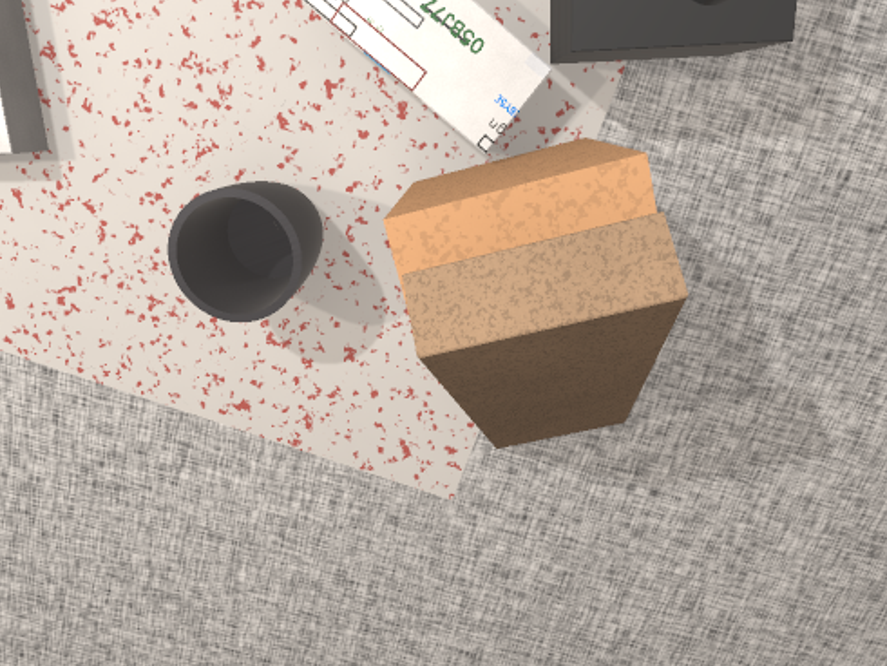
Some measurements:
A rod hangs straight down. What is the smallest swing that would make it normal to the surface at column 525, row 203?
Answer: 0 degrees
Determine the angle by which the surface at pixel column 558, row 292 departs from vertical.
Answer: 57 degrees
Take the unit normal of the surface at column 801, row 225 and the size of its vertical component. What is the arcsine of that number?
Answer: 90 degrees
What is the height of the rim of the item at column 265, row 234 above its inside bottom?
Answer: 0.060 m
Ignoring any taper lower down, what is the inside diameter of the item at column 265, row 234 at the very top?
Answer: 0.050 m
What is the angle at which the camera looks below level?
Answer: 73 degrees
